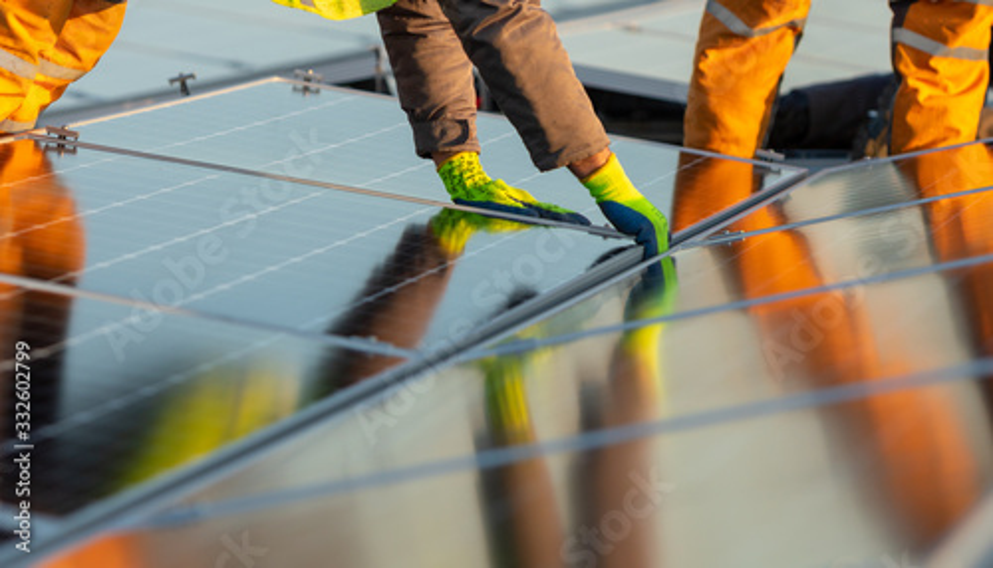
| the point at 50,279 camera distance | 2.5 m |
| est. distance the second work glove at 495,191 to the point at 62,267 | 0.7 m |
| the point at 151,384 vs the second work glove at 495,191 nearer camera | The point at 151,384 |
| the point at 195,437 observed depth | 2.1 m |
